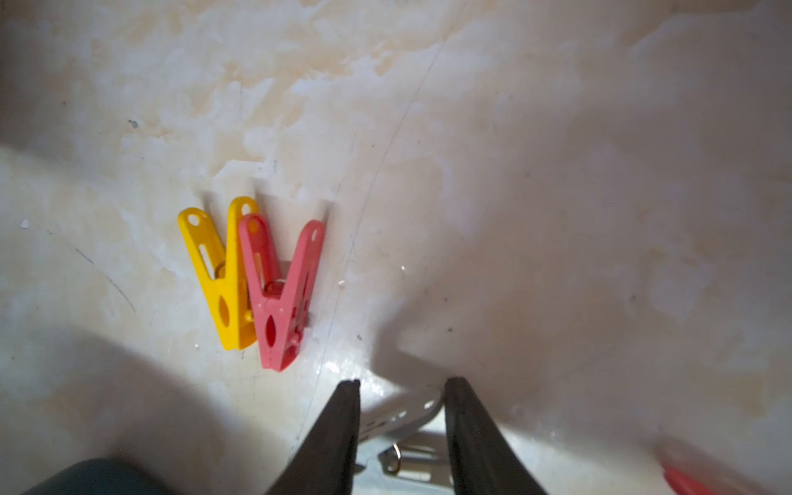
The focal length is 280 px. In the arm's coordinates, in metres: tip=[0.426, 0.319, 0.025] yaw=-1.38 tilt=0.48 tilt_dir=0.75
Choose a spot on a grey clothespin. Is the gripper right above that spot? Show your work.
Grey clothespin: at (406, 412)
Where the gripper would land: (417, 389)
Gap right in the image ≈ -0.004 m
Gap up in the image ≈ -0.009 m
Image right, in the arm's axes = (cos(yaw), sin(yaw)) = (cos(-1.38), sin(-1.38)) = (0.190, -0.982)
Image up, in the arm's axes = (-sin(yaw), cos(yaw)) = (0.982, 0.190)
Move = gap right · image right + gap up · image up = -0.004 · (0.190, -0.982) + (-0.009) · (0.982, 0.190) = (-0.010, 0.002) m
Target = tip + move = (0.426, 0.319) + (-0.010, 0.002) = (0.416, 0.321) m
Length of the move = √((-0.010)² + 0.002²) = 0.010 m
Lined up (within 0.02 m)? 0.010 < 0.02, so yes
